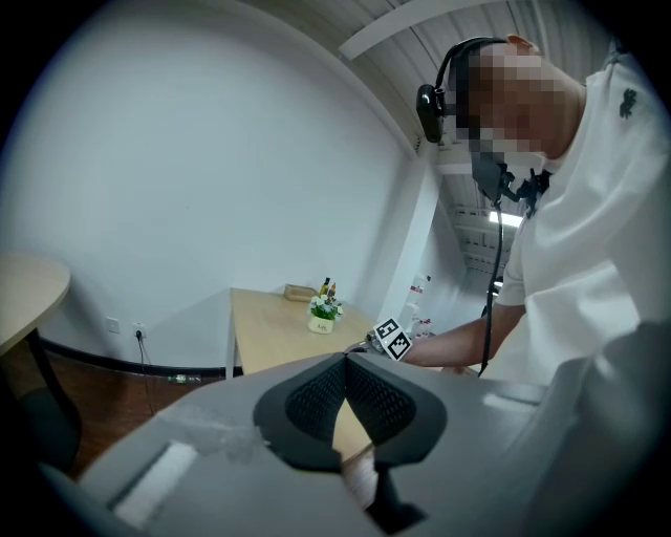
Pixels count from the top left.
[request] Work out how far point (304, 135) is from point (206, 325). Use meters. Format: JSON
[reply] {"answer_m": 1.382}
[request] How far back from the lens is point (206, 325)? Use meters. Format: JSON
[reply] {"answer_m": 0.811}
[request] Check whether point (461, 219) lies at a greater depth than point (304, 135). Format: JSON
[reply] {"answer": true}
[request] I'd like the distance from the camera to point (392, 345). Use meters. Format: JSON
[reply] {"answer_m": 0.339}
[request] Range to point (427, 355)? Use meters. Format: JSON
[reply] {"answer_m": 0.357}
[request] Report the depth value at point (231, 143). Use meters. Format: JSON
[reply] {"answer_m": 0.632}
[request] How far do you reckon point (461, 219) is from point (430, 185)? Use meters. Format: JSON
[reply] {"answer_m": 2.033}
